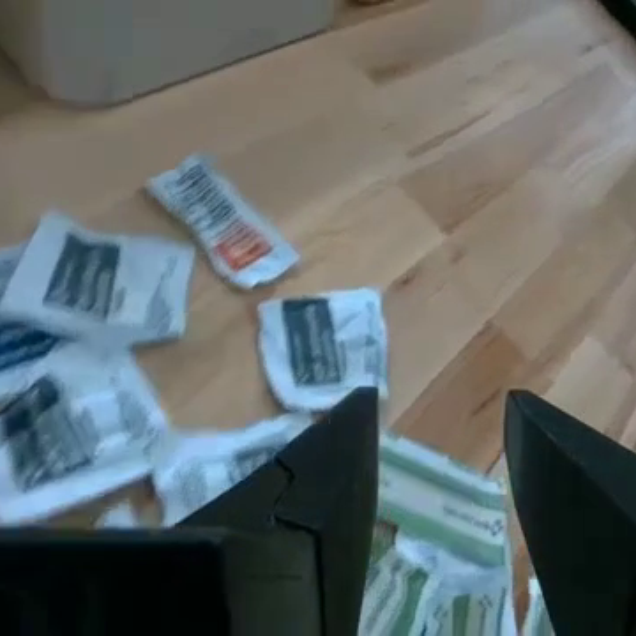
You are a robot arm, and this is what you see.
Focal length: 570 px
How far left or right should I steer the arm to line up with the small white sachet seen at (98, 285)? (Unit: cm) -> Best guess: 11.1 centimeters left.
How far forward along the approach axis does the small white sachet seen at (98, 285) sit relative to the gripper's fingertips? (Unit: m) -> Looks like 0.092 meters.
